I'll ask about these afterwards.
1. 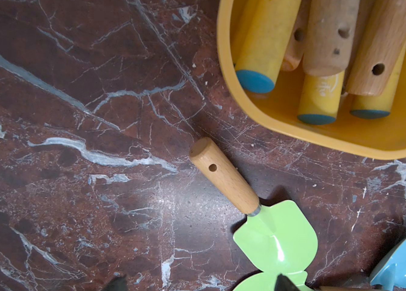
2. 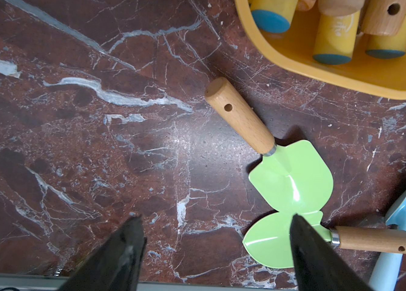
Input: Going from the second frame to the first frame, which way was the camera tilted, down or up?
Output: up
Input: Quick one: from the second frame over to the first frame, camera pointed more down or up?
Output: up
